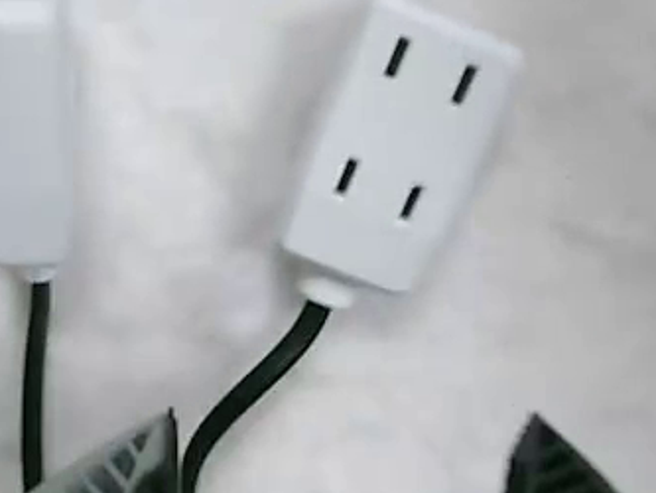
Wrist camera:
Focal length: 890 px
distance from camera to the white outlet socket at [398, 142]? Give it in centimeters. 15.7 centimeters.
Say the depth of the point at [631, 186]. Give it in centimeters. 17.6 centimeters.
Estimate the distance that separates the point at [534, 373] and the white outlet socket at [398, 142]. Give it in centimeters. 6.0 centimeters.
